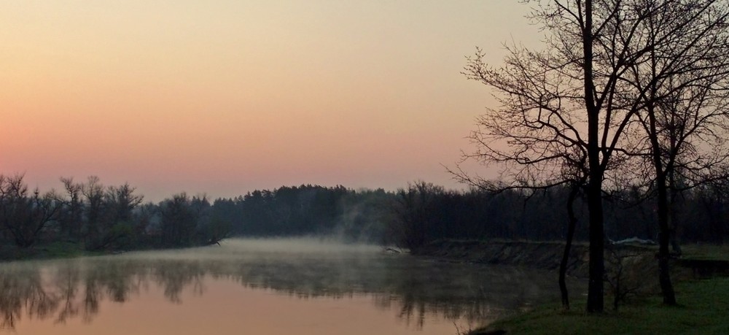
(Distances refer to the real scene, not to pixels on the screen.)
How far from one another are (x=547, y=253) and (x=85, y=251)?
44099mm

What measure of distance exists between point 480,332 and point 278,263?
40.2 m

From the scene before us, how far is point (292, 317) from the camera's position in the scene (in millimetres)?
22484

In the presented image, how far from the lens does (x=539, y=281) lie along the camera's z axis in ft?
123

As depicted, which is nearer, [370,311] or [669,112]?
[669,112]

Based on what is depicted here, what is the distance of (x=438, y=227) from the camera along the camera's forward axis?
74.2m

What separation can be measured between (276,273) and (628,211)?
84.7 feet

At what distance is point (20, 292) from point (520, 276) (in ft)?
90.4

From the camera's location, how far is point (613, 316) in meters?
12.0

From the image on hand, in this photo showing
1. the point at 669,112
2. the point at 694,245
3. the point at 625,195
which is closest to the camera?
the point at 669,112

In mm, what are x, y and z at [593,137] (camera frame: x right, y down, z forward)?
(4195, -549, 12367)

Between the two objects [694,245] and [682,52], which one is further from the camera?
[694,245]

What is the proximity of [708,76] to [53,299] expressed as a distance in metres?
26.2

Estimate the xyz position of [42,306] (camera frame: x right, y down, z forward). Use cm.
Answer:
(-1240, 536, 2595)

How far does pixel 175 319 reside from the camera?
22.5 m

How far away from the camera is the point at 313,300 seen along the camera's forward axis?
27172 mm

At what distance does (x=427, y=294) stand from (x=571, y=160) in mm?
17149

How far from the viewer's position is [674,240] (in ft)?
86.3

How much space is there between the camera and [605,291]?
21250 millimetres

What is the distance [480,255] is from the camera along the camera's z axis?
60.1 m

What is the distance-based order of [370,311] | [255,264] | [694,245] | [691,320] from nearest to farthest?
1. [691,320]
2. [370,311]
3. [694,245]
4. [255,264]

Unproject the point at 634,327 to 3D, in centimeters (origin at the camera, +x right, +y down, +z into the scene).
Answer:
(431, 255, 1075)

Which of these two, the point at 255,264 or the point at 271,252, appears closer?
the point at 255,264
